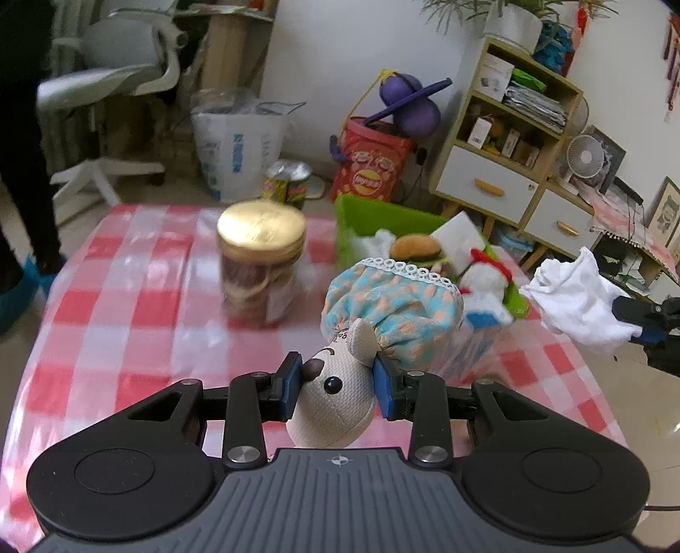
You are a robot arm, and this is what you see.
How wide does the hand have to open to take the gold lid? Answer: Around 7.9 centimeters.
Find the depth of the plush burger. Answer: Around 38.2 centimeters.
Determine whether the table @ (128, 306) or the grey plush mouse is closer to the camera. Answer: The grey plush mouse.
Depth to the gold lid, please. Answer: Around 27.9 centimeters.
Give me the depth of the white box. Answer: Around 45.0 centimeters.
How far away from the viewer does the green bin sit? Answer: Around 48.0 centimeters.
